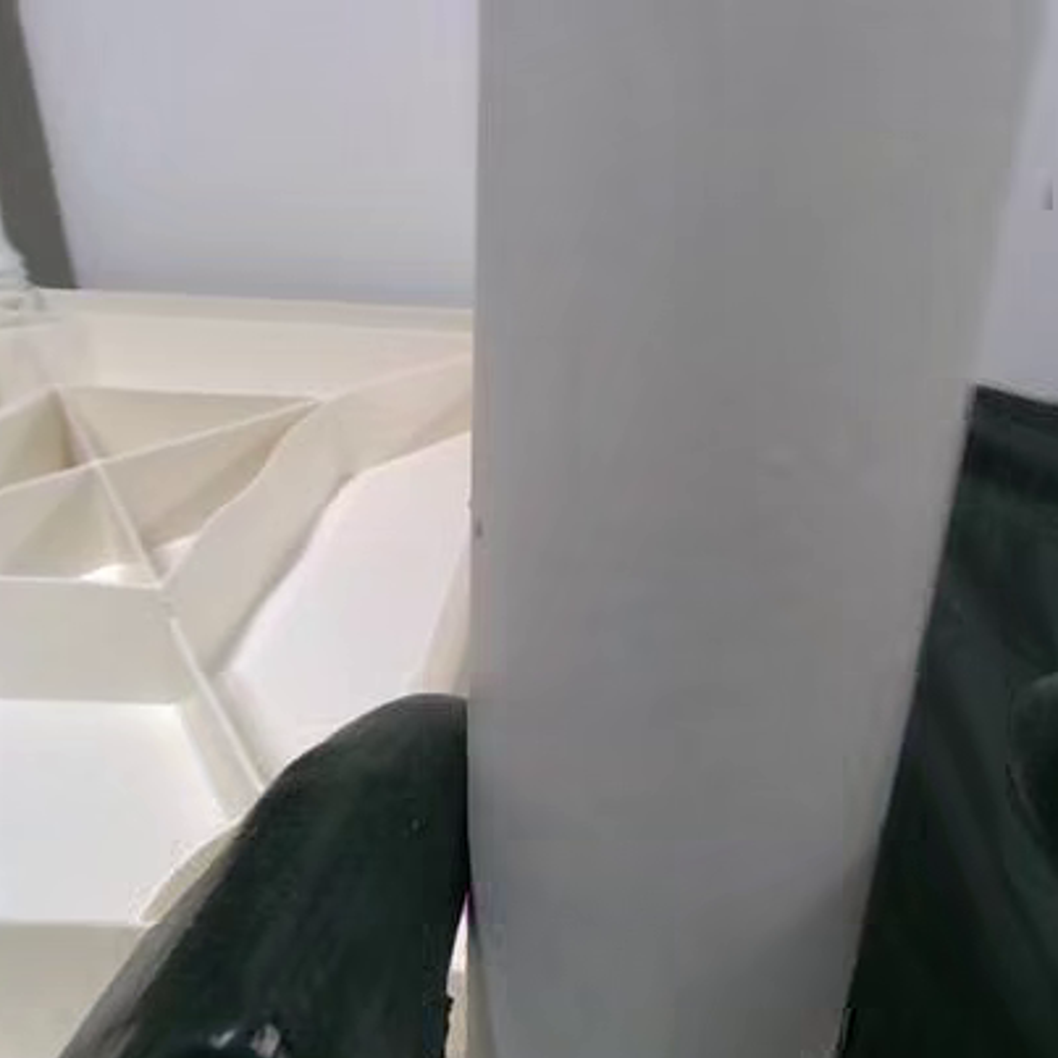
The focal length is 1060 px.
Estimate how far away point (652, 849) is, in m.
0.074
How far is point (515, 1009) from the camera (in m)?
0.084
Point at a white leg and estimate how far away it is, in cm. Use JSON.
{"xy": [741, 198], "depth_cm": 5.8}
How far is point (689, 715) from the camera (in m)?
0.070
